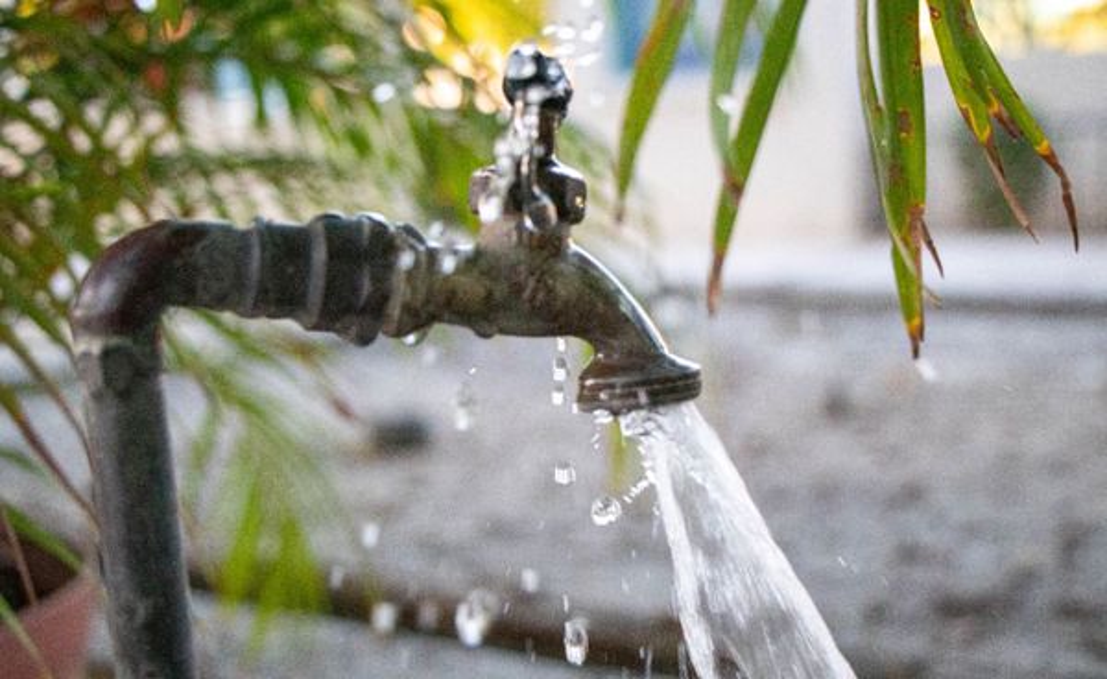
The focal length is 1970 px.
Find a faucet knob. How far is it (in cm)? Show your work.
Location: (537, 80)
Edge pixels: (508, 56), (567, 104)
Apparent span = sqrt((567 - 508)^2 + (104 - 56)^2) = 76 px
Physical span: about 1.7 cm
Distance = focal length * physical span / apparent span = 1970 * 1.7 / 76 = 44.1 cm
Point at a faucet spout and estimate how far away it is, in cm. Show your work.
Location: (541, 262)
Edge pixels: (508, 59), (611, 410)
Apparent span = sqrt((611 - 508)^2 + (410 - 59)^2) = 366 px
Physical span: about 8.5 cm
Distance = focal length * physical span / apparent span = 1970 * 8.5 / 366 = 45.8 cm
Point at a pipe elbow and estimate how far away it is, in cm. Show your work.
Location: (131, 279)
Edge pixels: (78, 334), (187, 224)
Apparent span = sqrt((187 - 78)^2 + (334 - 224)^2) = 155 px
Physical span: about 3.4 cm
Distance = focal length * physical span / apparent span = 1970 * 3.4 / 155 = 43.2 cm
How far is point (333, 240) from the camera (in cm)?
43.8
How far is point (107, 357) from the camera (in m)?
0.44
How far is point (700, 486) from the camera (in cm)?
51.0
